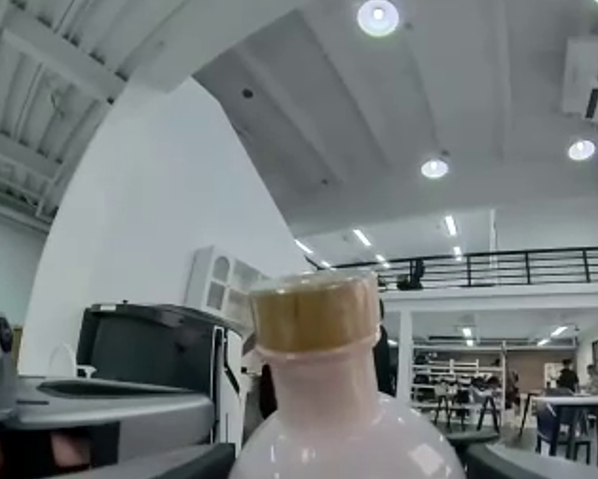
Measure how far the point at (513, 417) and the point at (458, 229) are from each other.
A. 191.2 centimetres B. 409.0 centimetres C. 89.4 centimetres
B
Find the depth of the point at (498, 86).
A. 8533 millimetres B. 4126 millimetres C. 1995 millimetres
B
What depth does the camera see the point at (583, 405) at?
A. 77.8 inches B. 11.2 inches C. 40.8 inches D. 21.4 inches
C
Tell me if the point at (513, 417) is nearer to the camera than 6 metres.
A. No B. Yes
B
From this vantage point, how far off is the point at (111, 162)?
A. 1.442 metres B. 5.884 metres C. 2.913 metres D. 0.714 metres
A
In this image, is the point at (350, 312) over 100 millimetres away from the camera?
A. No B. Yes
A
